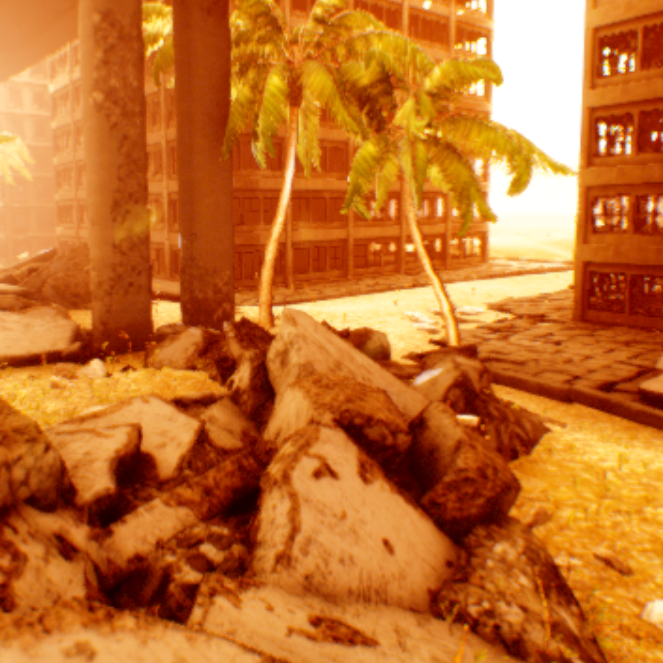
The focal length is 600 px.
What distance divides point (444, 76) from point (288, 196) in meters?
6.31

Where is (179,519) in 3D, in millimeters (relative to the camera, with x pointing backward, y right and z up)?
(-5377, -1383, -1652)

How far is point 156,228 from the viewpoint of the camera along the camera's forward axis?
35673 mm

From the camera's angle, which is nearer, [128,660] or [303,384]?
[128,660]

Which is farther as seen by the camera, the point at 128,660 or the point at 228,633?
the point at 228,633

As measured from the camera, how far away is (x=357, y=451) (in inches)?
257

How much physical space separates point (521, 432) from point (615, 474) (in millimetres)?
1457

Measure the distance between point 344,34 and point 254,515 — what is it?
1561cm

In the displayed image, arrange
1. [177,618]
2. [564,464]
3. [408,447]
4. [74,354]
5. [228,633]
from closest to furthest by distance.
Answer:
[228,633] → [177,618] → [408,447] → [564,464] → [74,354]

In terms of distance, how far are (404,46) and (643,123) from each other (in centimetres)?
1598

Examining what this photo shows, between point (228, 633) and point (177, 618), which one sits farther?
point (177, 618)

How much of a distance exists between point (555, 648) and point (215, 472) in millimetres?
3261

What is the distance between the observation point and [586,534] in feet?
26.9

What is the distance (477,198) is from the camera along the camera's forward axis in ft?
47.4

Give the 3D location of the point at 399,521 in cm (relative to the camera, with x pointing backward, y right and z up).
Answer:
(-618, 60, -181)

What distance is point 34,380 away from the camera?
12469mm

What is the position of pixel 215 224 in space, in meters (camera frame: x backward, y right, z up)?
(-17.62, -3.58, 3.26)

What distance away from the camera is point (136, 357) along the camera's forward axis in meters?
15.9

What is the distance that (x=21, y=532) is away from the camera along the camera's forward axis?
406 centimetres

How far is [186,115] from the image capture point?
16689 mm

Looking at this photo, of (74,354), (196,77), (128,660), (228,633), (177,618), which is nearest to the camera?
(128,660)

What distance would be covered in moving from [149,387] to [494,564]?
7.91 meters

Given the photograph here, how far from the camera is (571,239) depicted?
79.4m
